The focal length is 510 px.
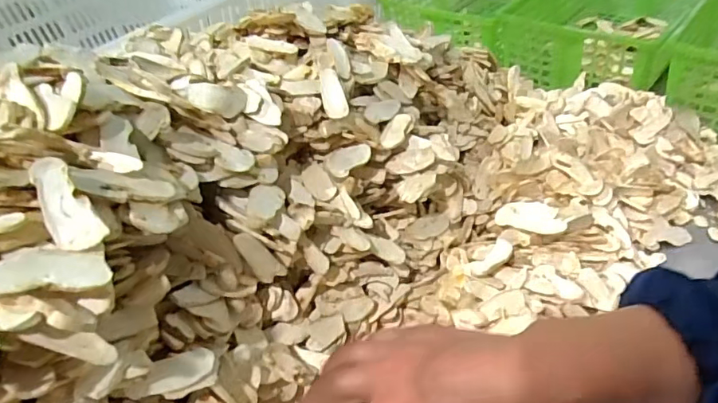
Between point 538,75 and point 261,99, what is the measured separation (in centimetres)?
47.7

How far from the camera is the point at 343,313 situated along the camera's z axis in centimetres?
41.6

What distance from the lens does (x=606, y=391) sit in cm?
27.8

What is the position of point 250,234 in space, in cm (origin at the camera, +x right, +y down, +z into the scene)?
(-7.3, 2.2, 35.0)

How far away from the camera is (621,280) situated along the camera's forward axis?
437 millimetres

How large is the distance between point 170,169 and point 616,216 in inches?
15.97

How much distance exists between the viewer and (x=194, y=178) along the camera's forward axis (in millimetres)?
341

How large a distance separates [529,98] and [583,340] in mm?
372

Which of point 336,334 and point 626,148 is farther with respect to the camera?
point 626,148

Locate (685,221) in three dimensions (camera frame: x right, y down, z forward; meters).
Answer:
(0.325, 0.020, 0.495)

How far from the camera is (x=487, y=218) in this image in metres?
0.501

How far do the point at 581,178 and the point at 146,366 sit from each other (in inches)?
16.21

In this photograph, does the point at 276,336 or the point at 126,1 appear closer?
the point at 276,336

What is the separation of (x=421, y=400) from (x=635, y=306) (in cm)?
15.1

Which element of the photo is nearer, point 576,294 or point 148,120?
point 148,120

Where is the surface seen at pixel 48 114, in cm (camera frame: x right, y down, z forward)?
(-17.2, -4.8, 29.3)

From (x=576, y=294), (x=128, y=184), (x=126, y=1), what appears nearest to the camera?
(x=128, y=184)

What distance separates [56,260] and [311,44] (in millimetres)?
332

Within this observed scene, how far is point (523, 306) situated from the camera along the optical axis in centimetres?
42.7

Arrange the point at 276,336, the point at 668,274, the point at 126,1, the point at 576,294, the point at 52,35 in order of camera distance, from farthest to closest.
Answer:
1. the point at 126,1
2. the point at 52,35
3. the point at 576,294
4. the point at 276,336
5. the point at 668,274

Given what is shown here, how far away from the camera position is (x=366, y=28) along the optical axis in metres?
0.542

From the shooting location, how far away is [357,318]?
41.8 centimetres

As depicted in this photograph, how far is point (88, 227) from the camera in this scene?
9.89 inches
